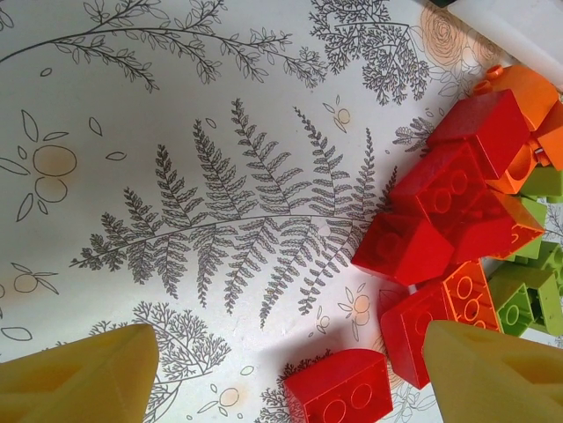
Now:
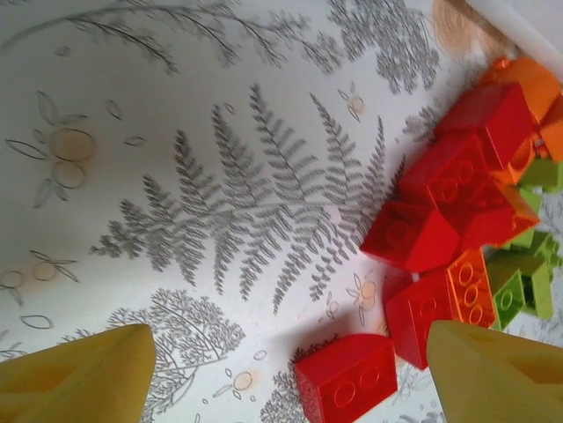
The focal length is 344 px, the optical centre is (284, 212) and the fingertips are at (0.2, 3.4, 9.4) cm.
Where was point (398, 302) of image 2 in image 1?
[393, 317]
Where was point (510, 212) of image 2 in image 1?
[510, 223]
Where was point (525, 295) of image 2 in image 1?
[533, 310]
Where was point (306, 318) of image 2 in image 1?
[296, 333]
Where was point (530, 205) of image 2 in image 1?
[533, 215]
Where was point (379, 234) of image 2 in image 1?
[370, 246]
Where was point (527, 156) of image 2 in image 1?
[527, 164]
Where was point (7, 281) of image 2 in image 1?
out of view
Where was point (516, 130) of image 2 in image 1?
[511, 138]
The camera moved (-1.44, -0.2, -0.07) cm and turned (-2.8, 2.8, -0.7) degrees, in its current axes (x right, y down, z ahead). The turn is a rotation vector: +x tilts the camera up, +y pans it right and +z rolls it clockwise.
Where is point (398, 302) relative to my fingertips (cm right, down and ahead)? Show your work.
In image 1: (393, 317)
Lens distortion: small
Without the rotation = (393, 317) rotated by (2.8, -2.8, 0.7) degrees = (372, 299)
Shift in x = 372 - 398 = -26 px
Pixels from centre = 372 - 284 = 88 px
Depth = (focal length × move right - pixels from centre × move ahead) / shift = (344 × (-1.44) - 88 × (-0.07)) / (-26) = (-495.36 - (-6.16)) / (-26) = -489.2 / (-26) = 18.8 cm
Right of the camera = (x - centre x) × depth / focal length = (398 - 284) × 18.8 / 344 = 6.2 cm
Down from the camera = (y - centre y) × depth / focal length = (302 - 212) × 18.8 / 344 = 4.9 cm
Offset = (right, down, depth) - fingertips = (6.2, 4.9, 18.8) - (0.2, 3.4, 9.4) = (6.0, 1.5, 9.4) cm
Between the fingers? no
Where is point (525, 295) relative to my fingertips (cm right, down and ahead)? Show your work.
In image 1: (533, 310)
Lens distortion: small
Without the rotation = (533, 310) rotated by (2.8, -2.8, 0.7) degrees = (504, 292)
Shift in x = 504 - 525 = -21 px
Pixels from centre = 504 - 284 = 220 px
Depth = (focal length × move right - pixels from centre × move ahead) / shift = (344 × (-1.44) - 220 × (-0.07)) / (-21) = (-495.36 - (-15.4)) / (-21) = -479.96 / (-21) = 22.9 cm
Right of the camera ≈ 16.3 cm
Down from the camera ≈ 5.6 cm
Offset = (right, down, depth) - fingertips = (16.3, 5.6, 22.9) - (0.2, 3.4, 9.4) = (16.1, 2.2, 13.5) cm
Between the fingers? no
